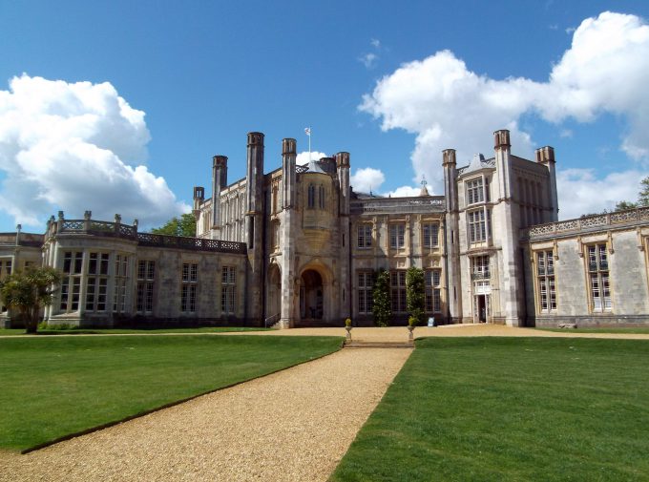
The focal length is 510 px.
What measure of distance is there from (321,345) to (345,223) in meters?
18.0

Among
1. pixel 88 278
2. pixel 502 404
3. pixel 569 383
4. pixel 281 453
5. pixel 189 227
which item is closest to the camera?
pixel 281 453

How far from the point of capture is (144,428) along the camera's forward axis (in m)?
8.59

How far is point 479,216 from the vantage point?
38.2 m

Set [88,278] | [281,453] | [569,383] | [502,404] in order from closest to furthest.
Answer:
[281,453] → [502,404] → [569,383] → [88,278]

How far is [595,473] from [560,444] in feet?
3.84

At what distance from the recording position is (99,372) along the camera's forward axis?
14.6m

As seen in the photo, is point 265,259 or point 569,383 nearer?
point 569,383

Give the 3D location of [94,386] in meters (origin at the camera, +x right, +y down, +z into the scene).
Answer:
(-5.49, 3.47, 12.18)

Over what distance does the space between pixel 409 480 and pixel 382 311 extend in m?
33.4

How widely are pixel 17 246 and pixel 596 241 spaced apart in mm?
39031

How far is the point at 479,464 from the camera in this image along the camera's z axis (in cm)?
659

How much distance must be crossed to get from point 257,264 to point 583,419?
33.8m

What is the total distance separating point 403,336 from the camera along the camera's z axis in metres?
27.1

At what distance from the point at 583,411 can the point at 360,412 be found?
4.08 meters

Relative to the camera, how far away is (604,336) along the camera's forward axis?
24.2m

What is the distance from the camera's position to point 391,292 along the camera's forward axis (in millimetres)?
40281

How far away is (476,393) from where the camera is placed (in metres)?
11.0

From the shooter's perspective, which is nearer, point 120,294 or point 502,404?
point 502,404

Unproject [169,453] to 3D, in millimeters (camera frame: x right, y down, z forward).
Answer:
(-2220, 3047, 7293)

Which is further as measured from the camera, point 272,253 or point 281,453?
point 272,253

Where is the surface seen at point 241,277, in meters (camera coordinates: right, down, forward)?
(-6.62, 2.91, 40.88)

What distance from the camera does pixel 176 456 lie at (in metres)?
7.17
